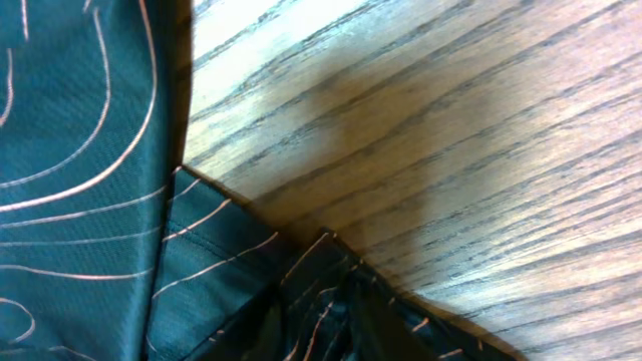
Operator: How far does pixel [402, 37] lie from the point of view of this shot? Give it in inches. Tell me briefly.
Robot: The z-distance from the camera to pixel [402, 37] is 3 in.
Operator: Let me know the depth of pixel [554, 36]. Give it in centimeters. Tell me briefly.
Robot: The camera sees pixel [554, 36] at a depth of 7 cm.
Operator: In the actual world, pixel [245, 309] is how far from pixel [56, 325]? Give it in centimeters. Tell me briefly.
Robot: The distance from pixel [245, 309] to pixel [56, 325] is 8 cm.
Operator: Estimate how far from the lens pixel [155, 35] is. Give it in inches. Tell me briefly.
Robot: Measured from the camera, pixel [155, 35] is 3 in away.
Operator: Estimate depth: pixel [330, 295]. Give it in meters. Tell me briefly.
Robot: The range from the camera to pixel [330, 295] is 0.09 m.
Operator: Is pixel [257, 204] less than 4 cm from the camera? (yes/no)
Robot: No.
